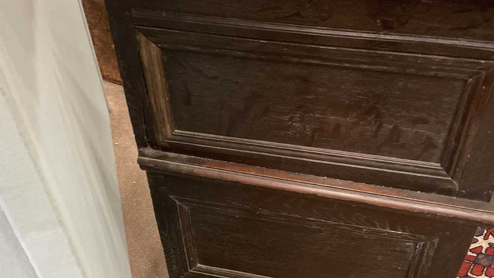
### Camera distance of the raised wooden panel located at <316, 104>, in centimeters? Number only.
98.1

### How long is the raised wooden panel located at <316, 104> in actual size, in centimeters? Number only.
45.2

